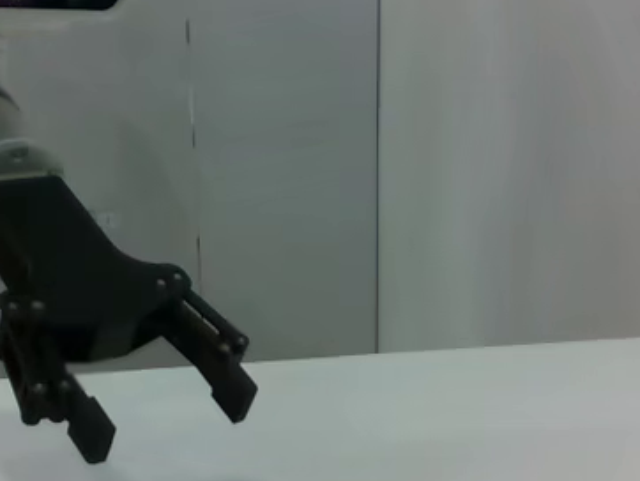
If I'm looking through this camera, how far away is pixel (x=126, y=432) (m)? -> About 0.67 m.
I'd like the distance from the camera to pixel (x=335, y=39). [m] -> It's 1.90 m away.
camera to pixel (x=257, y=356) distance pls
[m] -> Around 2.01 m.
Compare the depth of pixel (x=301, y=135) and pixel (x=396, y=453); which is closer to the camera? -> Pixel (x=396, y=453) is in front.
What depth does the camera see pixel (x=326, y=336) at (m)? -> 2.04 m, roughly.
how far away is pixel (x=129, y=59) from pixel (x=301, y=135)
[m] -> Just about 0.33 m.
